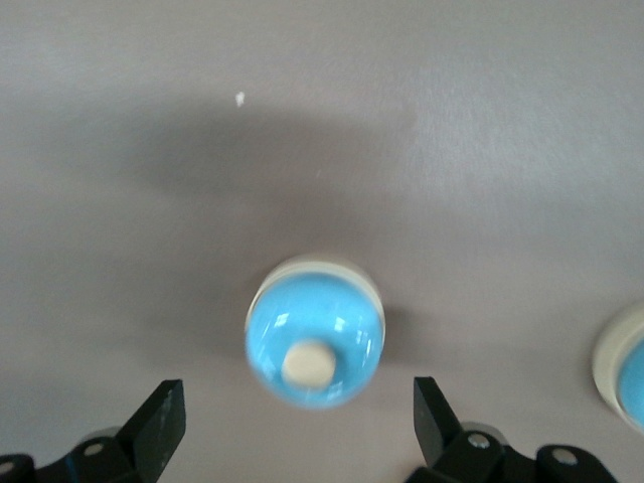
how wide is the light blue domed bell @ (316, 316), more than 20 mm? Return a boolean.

True

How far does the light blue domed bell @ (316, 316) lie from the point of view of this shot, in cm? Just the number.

14.8

